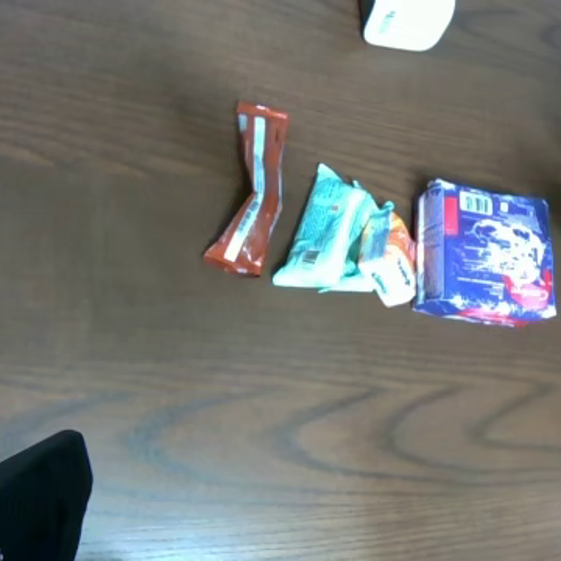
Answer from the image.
Operator: Sideways, where's the purple box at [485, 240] compared to the fingertips? A rough figure will do.
Robot: 14 cm right
Operator: Sideways, where's the orange-and-white packet at [387, 243] compared to the fingertips? A rough figure will do.
Robot: 5 cm right
Operator: How far does the hand need to go straight ahead to be even with the purple box? A rough figure will do.
Robot: 36 cm
Operator: depth from camera for the orange-and-white packet at [387, 243]
A rough figure will do.
Robot: 43 cm
